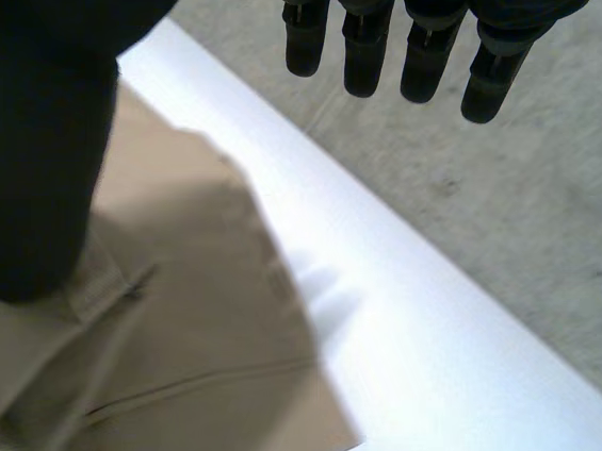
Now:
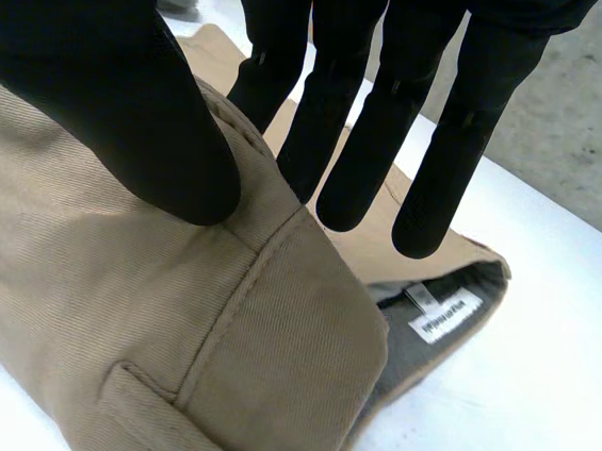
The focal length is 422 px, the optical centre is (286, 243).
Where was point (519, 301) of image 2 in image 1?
[363, 354]
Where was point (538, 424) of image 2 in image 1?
out of view
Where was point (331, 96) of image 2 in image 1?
out of view
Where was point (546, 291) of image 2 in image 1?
[394, 338]
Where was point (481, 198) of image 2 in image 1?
[340, 224]
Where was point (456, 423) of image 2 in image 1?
out of view
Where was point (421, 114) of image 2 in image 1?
[293, 126]
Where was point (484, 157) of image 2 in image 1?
[352, 179]
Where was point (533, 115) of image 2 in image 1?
[400, 140]
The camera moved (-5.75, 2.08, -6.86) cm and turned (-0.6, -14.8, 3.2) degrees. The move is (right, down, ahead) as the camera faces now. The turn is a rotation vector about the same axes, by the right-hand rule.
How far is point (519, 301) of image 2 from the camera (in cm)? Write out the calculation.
Same point in image 1: (363, 354)
Lens distortion: small
Without the rotation = (363, 354) rotated by (0.6, 14.8, -3.2) degrees = (490, 351)
Parallax in y = 351 - 301 = 50 px
Pixels from centre = 351 - 243 = 108 px
Depth = (focal length * move down - pixels from centre * move ahead) / parallax = (422 * 2.08 - 108 * (-6.86)) / 50 = (877.76 - (-740.88)) / 50 = 1618.64 / 50 = 32.4 cm
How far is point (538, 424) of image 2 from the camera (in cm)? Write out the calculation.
Same point in image 1: out of view, so can't triangulate
Depth by eye: about 23.2 cm
